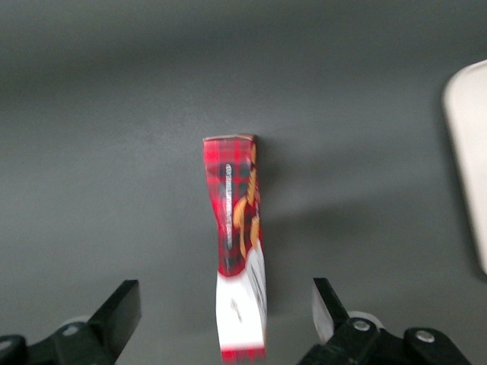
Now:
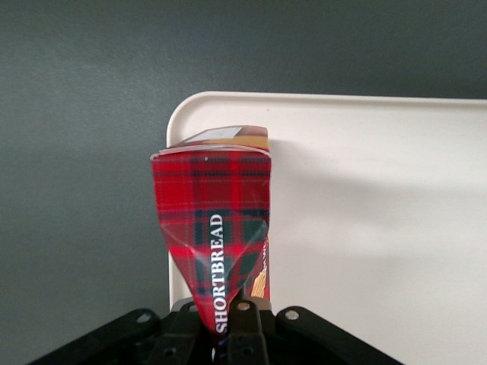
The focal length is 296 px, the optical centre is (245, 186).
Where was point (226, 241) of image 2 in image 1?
moved
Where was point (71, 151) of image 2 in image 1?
[374, 141]
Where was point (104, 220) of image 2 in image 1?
[408, 181]
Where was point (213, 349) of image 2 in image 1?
on the gripper
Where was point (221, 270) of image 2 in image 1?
moved
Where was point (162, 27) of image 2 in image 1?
[417, 35]
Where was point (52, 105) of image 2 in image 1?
[355, 114]
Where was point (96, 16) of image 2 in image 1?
[370, 45]
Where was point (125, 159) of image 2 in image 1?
[412, 133]
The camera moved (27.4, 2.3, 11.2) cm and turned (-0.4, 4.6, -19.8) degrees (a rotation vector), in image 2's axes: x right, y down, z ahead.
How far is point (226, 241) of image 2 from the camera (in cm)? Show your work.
Match in image 1: it moved, so can't triangulate
Estimated depth ≈ 10.3 cm
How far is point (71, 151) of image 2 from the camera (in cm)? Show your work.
Match in image 1: (374, 141)
Lens distortion: small
Corrected for the turn = (374, 141) rotated by (0.4, -4.6, 19.8) degrees = (355, 181)
Disparity in x = 355 − 71 = 284 px
Pixels from centre = 355 − 245 = 110 px
Depth = (focal length × move right − pixels from centre × move ahead) / disparity = (296 × 27.4 − 110 × 11.2) / 284 = (8110.4 − 1232) / 284 = 6878.4 / 284 = 24.2 cm
